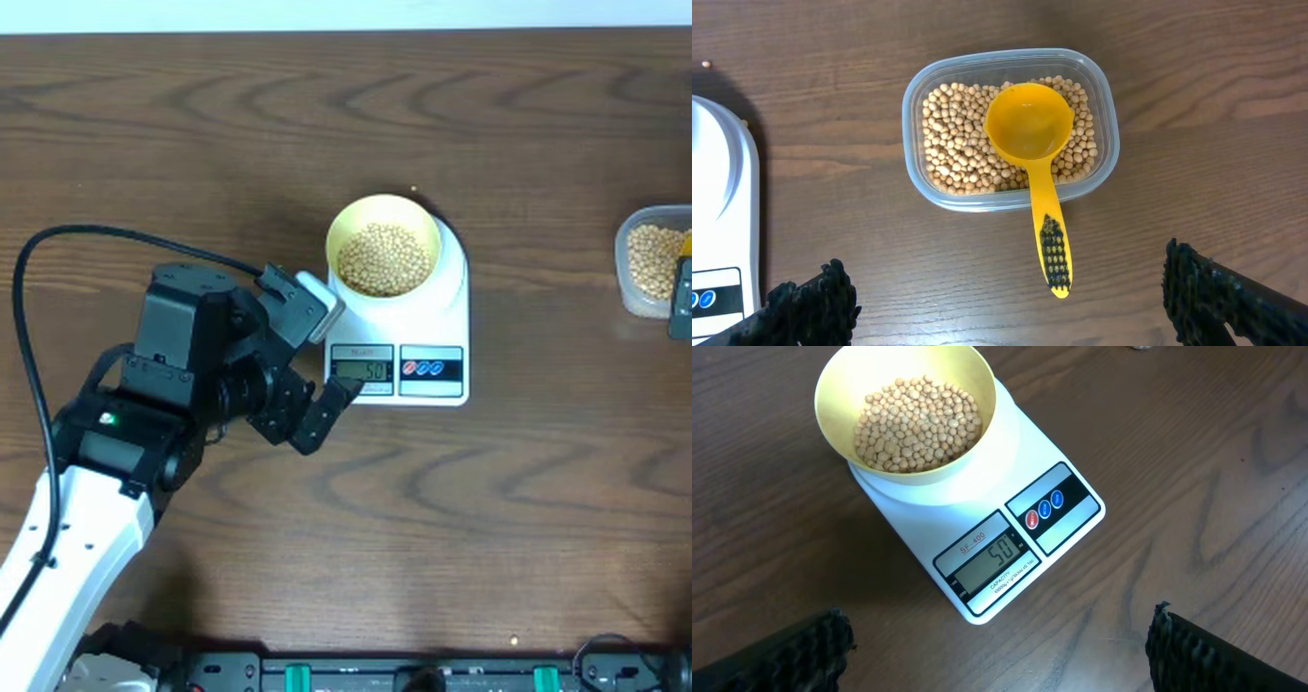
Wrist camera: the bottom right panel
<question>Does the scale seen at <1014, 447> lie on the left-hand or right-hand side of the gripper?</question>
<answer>right</answer>
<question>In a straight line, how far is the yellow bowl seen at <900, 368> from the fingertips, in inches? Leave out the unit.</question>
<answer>9</answer>
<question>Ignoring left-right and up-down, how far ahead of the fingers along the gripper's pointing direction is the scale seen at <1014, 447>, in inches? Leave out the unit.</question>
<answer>8</answer>
